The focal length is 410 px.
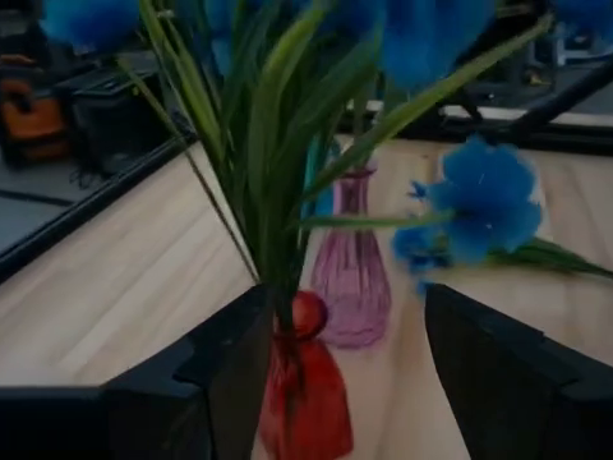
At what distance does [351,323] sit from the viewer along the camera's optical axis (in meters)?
0.314

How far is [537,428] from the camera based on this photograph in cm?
6.1

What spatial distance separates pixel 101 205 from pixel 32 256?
0.107 metres

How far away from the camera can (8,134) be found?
2.486 m

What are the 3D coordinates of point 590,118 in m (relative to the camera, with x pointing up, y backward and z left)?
(0.185, -0.668, -0.469)

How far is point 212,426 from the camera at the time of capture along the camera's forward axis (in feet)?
0.206

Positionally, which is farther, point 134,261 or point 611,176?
point 611,176

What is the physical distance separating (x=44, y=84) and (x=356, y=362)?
2.845m

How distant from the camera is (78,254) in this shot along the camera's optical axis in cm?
45.0

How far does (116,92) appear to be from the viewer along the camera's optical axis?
2144 mm

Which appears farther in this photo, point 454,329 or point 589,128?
point 589,128

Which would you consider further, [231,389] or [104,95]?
[104,95]

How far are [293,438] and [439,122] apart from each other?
563 mm

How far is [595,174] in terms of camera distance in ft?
1.785

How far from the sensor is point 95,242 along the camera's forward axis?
0.470m

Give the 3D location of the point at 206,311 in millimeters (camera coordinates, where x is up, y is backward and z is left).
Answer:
(-72, -370, 89)

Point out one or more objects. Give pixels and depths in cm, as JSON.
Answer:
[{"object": "red vase", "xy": [307, 385], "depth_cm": 21.9}]

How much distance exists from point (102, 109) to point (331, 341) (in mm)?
2269
